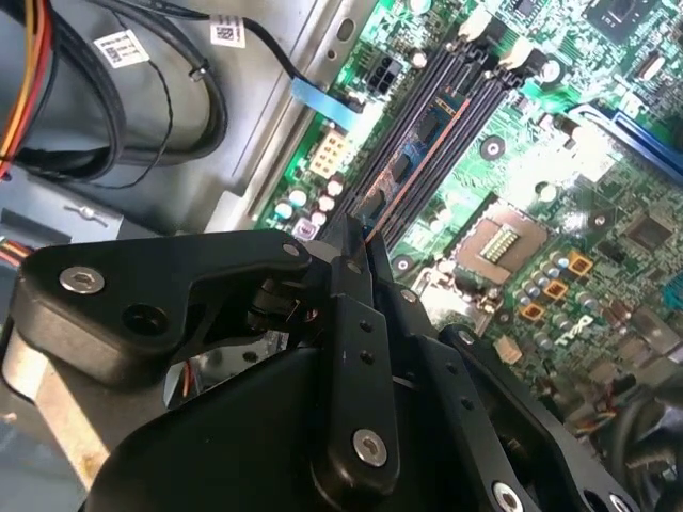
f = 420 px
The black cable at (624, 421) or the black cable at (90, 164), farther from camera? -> The black cable at (624, 421), by depth.
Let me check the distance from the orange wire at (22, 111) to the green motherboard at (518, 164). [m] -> Around 0.205 m.
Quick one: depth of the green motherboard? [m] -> The depth is 0.205 m.
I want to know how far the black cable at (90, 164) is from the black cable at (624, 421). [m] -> Around 0.296 m.
